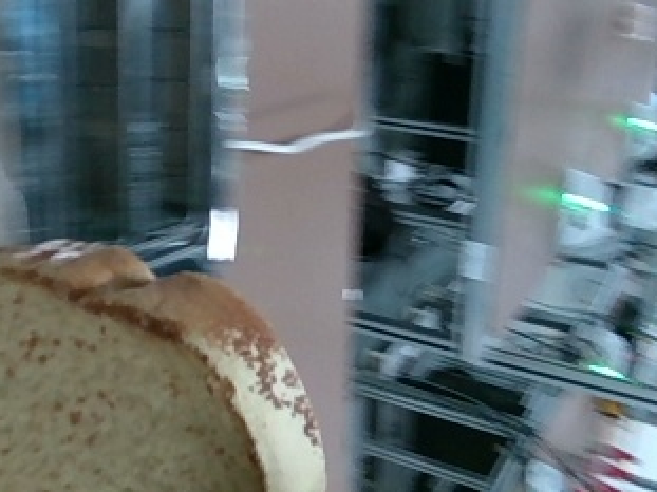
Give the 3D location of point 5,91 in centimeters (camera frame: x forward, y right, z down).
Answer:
(29.8, -11.8, -5.6)

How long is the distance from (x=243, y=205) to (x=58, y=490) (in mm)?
618

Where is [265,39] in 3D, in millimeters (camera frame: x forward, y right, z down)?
(760, -59, -192)

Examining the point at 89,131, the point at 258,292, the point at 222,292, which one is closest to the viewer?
the point at 222,292

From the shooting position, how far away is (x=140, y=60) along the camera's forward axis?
36.2cm

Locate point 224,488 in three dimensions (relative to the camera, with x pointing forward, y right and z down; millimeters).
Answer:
(150, -19, 45)

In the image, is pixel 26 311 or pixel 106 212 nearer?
pixel 26 311

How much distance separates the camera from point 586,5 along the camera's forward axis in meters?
1.912

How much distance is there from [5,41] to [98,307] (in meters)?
0.178

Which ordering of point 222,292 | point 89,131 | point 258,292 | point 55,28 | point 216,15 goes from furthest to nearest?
point 258,292 → point 216,15 → point 89,131 → point 55,28 → point 222,292

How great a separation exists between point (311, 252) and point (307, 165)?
0.341 ft

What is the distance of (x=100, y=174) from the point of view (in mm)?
353

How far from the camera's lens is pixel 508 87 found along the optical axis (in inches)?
59.46

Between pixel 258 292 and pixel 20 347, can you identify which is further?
pixel 258 292

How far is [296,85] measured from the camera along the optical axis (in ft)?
2.705

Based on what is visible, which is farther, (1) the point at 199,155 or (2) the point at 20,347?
(1) the point at 199,155

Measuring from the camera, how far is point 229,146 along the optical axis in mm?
442

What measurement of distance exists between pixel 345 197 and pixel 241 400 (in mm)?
831

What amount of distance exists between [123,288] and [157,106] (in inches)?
9.25

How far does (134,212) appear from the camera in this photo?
380mm

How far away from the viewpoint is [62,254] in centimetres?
17.0

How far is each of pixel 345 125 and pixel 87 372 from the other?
2.611 ft

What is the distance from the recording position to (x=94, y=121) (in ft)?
1.123
